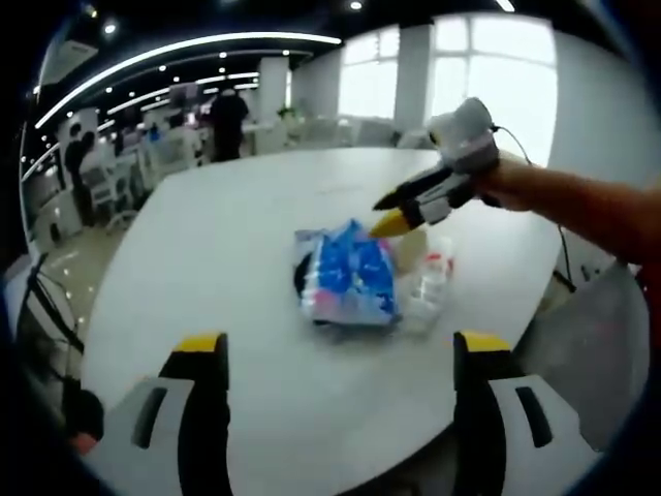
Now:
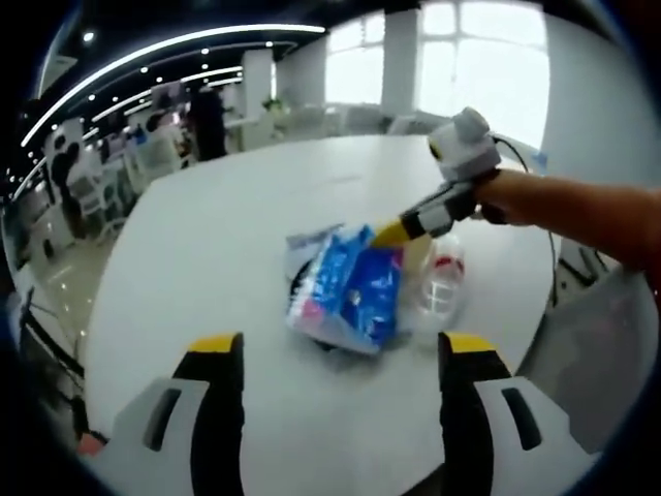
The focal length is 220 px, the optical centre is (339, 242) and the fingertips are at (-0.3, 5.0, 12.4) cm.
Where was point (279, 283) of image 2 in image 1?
[285, 272]
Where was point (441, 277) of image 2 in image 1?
[432, 272]
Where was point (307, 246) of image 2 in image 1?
[311, 239]
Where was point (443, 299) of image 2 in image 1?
[433, 292]
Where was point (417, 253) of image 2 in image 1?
[411, 249]
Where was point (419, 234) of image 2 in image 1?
[419, 223]
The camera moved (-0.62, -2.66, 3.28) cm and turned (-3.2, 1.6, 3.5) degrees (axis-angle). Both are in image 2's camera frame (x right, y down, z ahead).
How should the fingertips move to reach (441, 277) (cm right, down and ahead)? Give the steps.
Match in image 1: (432, 272)
Lens distortion: too large to triangulate
Depth ≈ 24.0 cm
Right of the camera ≈ 12.2 cm
Down from the camera ≈ 4.2 cm
From the fingertips = (right, down, depth) - fingertips = (12.2, 4.2, 24.0) - (-0.3, 5.0, 12.4) = (12.5, -0.8, 11.6) cm
Between the fingers? no
